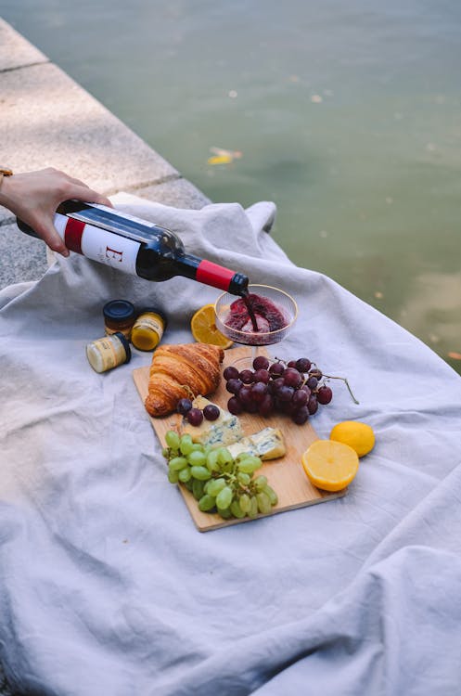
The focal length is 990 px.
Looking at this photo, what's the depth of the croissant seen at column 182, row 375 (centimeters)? Looks like 118.7 centimeters.
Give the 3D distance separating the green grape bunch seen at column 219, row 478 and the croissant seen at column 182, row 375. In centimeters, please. ~16.7 centimeters
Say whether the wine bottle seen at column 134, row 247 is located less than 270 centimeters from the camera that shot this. Yes.
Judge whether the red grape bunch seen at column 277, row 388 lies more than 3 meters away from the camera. No.
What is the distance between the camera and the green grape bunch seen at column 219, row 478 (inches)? Estimated at 42.0 inches.
